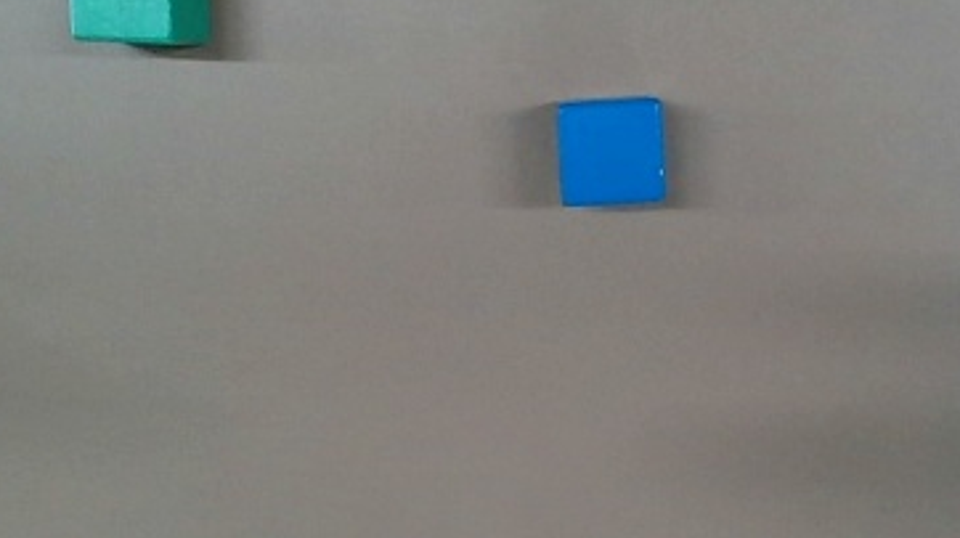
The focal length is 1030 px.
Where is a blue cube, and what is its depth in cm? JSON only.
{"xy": [611, 152], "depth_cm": 48.9}
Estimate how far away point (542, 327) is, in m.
0.56
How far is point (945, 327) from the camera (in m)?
0.56
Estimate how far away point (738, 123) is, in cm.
53.4
